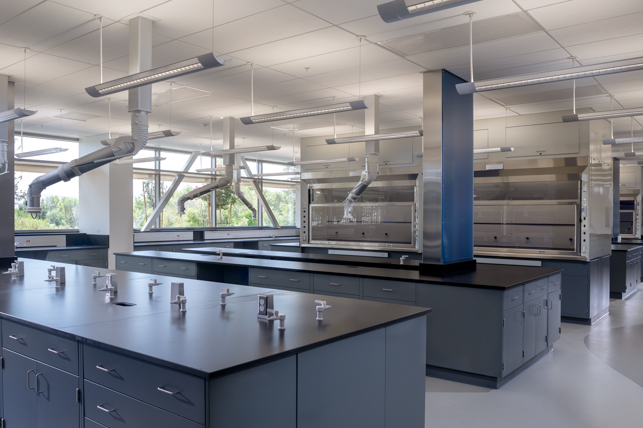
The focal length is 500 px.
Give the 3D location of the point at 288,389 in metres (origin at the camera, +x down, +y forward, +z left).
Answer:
(0.71, 2.02, 0.13)

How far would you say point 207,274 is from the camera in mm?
6214

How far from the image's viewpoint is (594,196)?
22.5ft

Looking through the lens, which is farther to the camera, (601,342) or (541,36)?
(601,342)

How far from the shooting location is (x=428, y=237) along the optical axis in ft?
16.6

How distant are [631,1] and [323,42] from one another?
231 centimetres

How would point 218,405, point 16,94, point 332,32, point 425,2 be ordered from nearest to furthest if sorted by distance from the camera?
point 218,405, point 425,2, point 332,32, point 16,94

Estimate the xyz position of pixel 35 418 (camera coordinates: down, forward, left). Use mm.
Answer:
(1043, 2504, 1459)

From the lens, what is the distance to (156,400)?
1.89 m

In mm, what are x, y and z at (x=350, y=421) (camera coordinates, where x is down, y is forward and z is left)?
(967, 2320, -134)

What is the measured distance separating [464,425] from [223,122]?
5705mm

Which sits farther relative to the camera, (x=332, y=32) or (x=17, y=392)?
(x=332, y=32)

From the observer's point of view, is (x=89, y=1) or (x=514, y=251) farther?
(x=514, y=251)

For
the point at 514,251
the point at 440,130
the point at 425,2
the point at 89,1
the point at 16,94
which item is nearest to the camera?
the point at 425,2

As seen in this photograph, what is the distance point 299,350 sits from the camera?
2.07 meters

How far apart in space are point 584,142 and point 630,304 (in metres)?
3.14

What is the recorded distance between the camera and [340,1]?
3.61 m

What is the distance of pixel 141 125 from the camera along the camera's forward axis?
4.45m

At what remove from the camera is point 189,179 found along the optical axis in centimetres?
1071

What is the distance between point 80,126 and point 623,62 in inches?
302

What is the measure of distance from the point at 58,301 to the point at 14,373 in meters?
0.57

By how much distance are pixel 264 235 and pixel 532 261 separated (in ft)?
22.0

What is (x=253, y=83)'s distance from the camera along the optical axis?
5.82 metres
